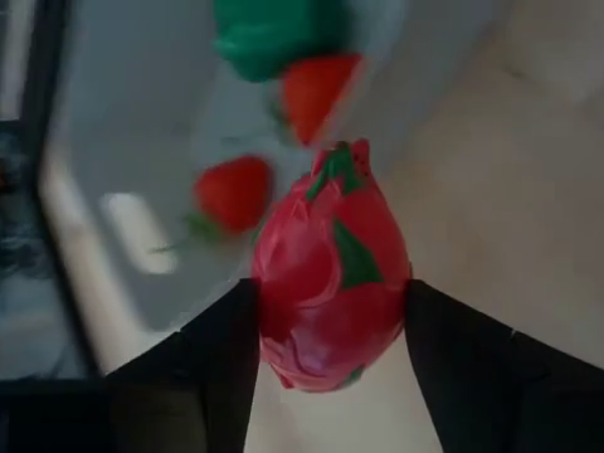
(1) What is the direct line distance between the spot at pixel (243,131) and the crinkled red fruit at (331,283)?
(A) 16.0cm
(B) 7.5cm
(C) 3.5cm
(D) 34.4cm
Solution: (A) 16.0cm
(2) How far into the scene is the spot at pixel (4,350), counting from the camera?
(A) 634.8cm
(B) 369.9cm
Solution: (B) 369.9cm
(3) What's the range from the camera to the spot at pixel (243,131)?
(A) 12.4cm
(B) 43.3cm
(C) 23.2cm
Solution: (C) 23.2cm
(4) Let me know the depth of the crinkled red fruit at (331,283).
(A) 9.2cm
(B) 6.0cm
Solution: (A) 9.2cm
